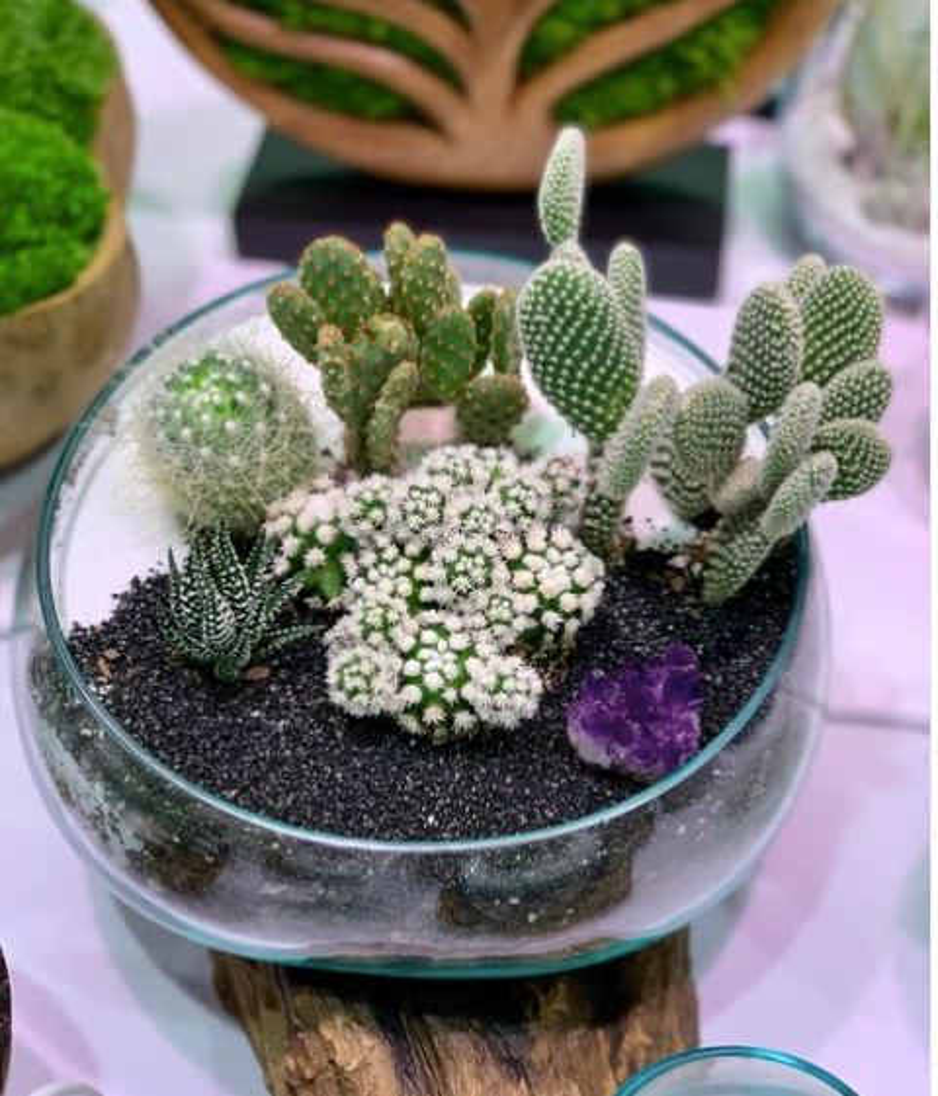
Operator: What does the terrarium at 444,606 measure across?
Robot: Probably around 0.232 m.
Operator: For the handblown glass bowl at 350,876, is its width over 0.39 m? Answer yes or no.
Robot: no
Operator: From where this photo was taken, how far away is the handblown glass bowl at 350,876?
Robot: I'd say 0.665 m.
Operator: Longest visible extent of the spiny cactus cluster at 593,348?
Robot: I'd put the spiny cactus cluster at 593,348 at 0.127 m.
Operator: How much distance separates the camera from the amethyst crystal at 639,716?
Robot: Around 0.673 m.
